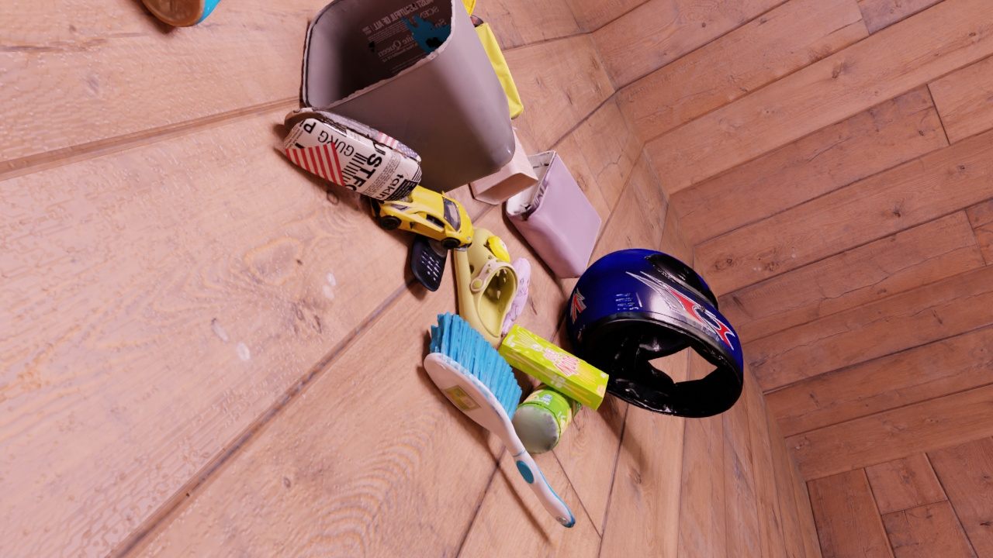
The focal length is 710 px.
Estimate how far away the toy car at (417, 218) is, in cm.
88.4
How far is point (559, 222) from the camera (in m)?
1.232
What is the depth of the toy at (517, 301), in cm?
103.8
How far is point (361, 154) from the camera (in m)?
0.745
